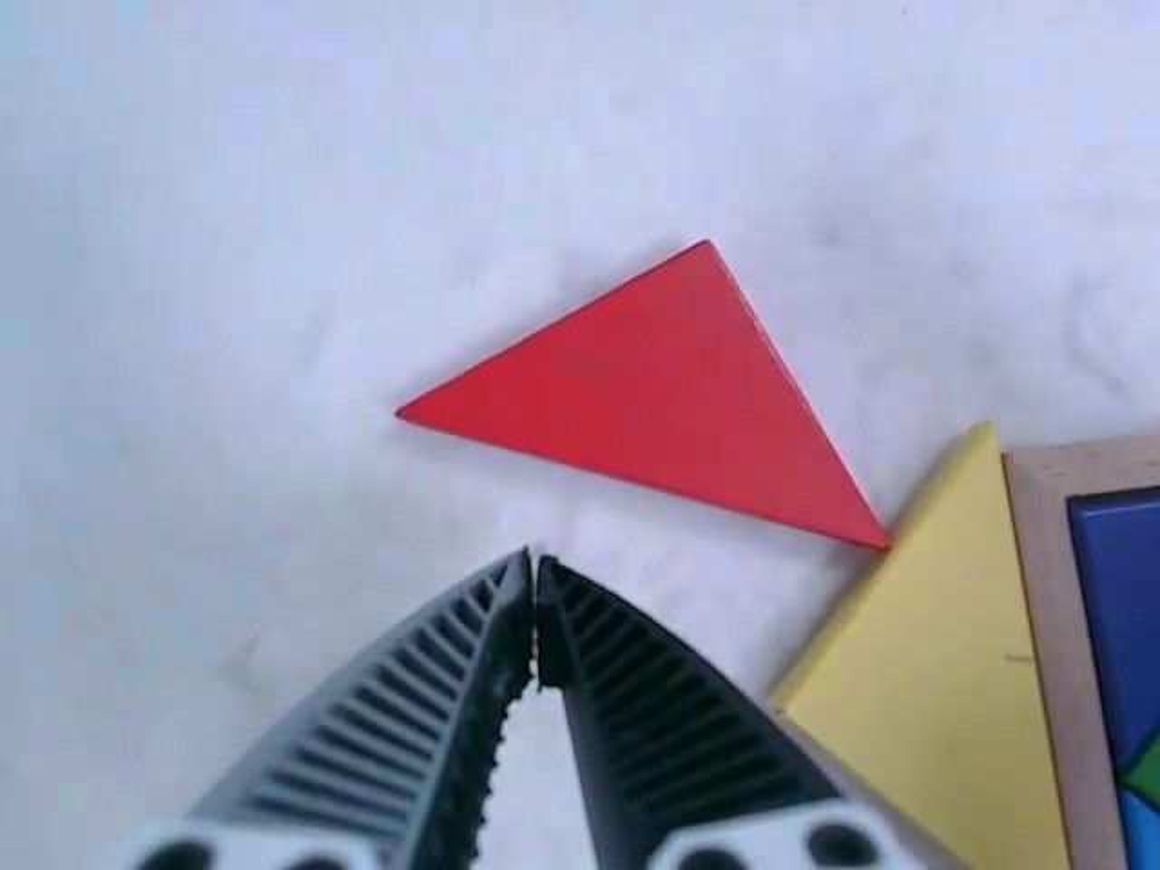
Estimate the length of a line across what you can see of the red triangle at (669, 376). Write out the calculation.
True span ≈ 4.8 cm
Endpoints: (640, 485), (707, 242)
Span in pixels = √((707 − 640)² + (485 − 242)²) = 252 px
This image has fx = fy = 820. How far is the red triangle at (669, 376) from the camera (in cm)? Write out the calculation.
Depth = focal length × true span ÷ span in pixels = 820 × 4.8 ÷ 252 = 15.6 cm
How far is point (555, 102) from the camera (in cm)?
16.7
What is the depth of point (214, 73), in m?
0.17
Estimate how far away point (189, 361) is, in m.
0.16
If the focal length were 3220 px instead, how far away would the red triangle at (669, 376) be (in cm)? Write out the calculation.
Depth = focal length × true span ÷ span in pixels = 3220 × 4.8 ÷ 252 = 61.3 cm
